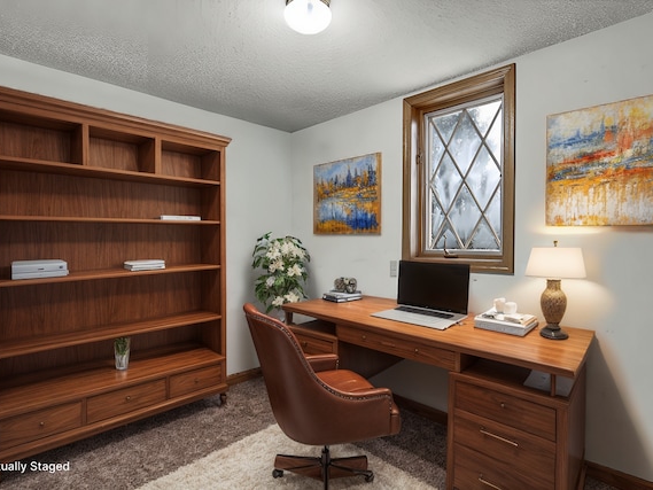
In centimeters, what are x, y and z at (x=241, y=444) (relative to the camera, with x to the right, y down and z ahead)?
(-54, 128, 223)

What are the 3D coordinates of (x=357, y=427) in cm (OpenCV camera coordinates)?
(14, 85, 161)

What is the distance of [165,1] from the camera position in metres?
1.64

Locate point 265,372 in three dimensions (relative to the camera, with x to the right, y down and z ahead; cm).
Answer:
(-30, 63, 172)

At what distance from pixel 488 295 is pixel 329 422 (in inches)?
53.7

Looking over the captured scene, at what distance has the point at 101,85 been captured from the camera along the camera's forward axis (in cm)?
253

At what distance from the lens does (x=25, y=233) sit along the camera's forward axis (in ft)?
7.38

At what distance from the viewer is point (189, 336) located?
302 centimetres

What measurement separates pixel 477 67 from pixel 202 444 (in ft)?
9.96

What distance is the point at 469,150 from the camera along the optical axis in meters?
2.51

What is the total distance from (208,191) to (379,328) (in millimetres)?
1853

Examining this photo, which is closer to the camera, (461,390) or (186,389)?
(461,390)

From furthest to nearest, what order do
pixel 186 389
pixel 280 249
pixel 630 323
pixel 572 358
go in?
1. pixel 280 249
2. pixel 186 389
3. pixel 630 323
4. pixel 572 358

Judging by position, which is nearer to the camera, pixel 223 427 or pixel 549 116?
pixel 549 116

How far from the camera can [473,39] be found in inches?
76.1

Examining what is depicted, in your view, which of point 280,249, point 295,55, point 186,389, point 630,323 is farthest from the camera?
point 280,249

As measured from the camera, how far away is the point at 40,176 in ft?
7.52

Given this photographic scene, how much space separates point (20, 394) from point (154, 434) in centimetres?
81

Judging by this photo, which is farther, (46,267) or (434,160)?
(434,160)

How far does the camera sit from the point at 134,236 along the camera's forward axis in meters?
2.69

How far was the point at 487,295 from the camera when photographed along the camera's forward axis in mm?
2290

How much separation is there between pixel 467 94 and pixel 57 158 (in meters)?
2.83

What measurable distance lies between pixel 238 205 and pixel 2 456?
2.24 metres
